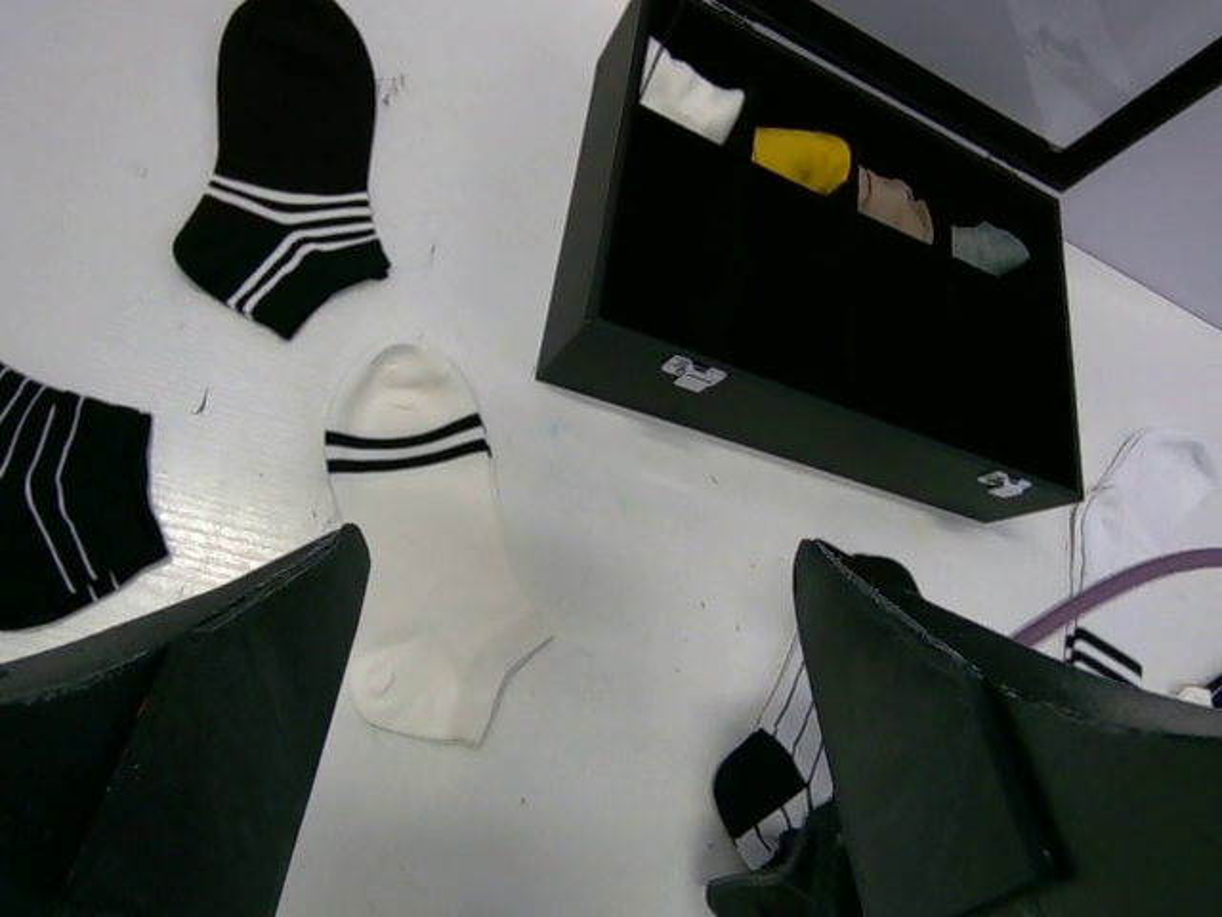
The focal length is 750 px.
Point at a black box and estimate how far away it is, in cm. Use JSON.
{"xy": [732, 304], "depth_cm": 45.2}
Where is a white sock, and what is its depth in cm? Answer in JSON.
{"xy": [676, 94], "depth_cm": 46.0}
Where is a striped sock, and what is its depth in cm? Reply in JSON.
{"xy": [79, 524], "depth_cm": 31.0}
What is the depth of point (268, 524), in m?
0.344
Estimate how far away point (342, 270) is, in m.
0.386
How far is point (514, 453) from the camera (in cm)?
40.4
